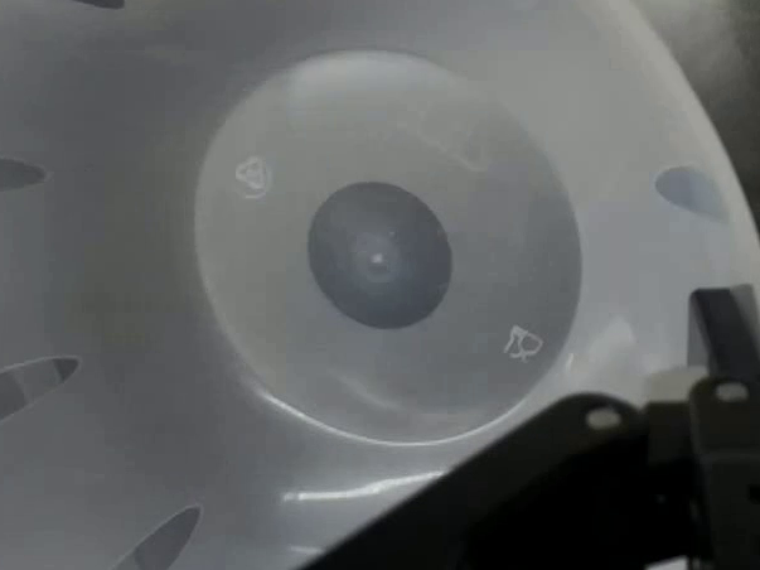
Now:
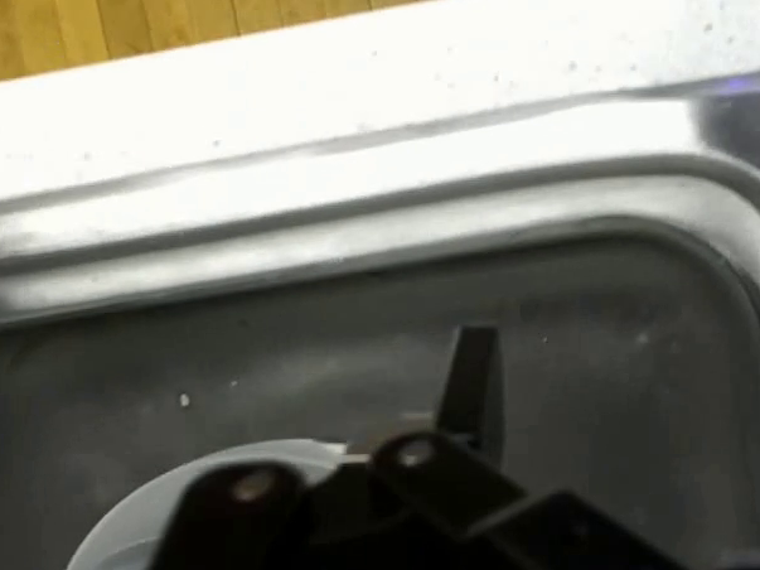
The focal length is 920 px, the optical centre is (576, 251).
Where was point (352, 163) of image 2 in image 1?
out of view
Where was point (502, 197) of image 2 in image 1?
out of view
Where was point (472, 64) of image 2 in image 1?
out of view
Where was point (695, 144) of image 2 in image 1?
out of view
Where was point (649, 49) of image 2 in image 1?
out of view
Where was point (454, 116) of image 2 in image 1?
out of view
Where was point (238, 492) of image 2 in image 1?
on the gripper
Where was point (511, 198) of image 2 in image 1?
out of view
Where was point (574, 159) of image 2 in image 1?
out of view
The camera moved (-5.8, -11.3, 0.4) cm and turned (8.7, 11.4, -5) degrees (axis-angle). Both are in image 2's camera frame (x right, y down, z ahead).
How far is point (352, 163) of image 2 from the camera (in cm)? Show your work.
In image 1: out of view, so can't triangulate
Estimated depth ≈ 30.6 cm
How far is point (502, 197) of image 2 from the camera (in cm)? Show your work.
In image 1: out of view, so can't triangulate
Estimated depth ≈ 30.6 cm
